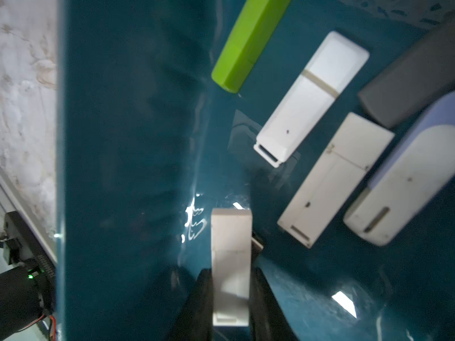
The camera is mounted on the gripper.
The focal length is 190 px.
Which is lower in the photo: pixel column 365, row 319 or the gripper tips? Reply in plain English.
In the photo, pixel column 365, row 319 appears lower than the gripper tips.
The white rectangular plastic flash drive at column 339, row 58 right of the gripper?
Yes.
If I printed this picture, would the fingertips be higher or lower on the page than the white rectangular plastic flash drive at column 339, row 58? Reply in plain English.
In the picture, the fingertips appear lower than the white rectangular plastic flash drive at column 339, row 58.
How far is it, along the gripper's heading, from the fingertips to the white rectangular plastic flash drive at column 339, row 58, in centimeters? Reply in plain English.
The forward offset of the white rectangular plastic flash drive at column 339, row 58 from the gripper's fingertips along the gripper's axis is 2.3 cm.
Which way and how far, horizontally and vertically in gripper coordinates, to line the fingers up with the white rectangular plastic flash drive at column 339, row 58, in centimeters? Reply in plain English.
To center the white rectangular plastic flash drive at column 339, row 58 on the tool axis, the gripper moves 4.2 cm right and 9.1 cm up.
